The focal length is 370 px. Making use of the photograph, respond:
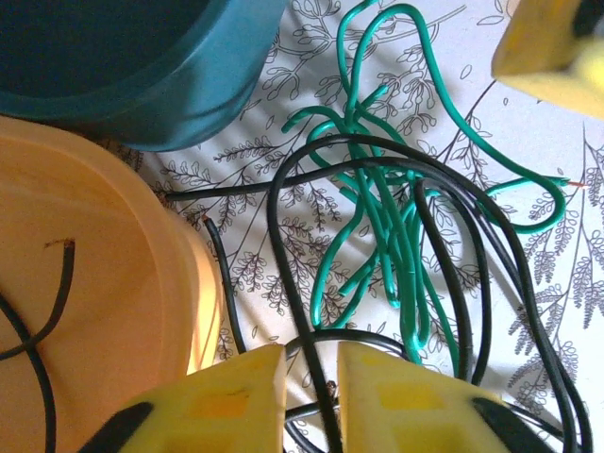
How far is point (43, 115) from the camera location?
90mm

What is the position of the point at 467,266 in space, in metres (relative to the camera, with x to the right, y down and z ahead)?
(0.061, 0.015, 0.138)

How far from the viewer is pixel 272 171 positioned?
0.15m

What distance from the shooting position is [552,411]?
5.08 inches

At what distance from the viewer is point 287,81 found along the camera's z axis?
15.6cm

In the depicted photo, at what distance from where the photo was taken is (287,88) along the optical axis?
155 mm

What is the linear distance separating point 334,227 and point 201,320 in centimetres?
7.1

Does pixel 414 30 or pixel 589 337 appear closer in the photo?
pixel 589 337

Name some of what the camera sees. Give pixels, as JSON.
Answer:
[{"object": "black cable", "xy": [272, 217]}]

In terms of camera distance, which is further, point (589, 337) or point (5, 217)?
point (5, 217)

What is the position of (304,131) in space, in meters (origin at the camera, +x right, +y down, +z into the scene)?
(0.000, -0.039, 0.152)

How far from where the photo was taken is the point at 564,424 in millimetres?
124

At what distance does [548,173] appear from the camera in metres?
0.14

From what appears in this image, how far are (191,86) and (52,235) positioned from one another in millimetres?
102

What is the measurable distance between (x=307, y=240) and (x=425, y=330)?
5.5 centimetres

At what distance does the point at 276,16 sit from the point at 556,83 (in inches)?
4.89

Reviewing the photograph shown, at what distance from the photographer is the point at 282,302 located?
144mm
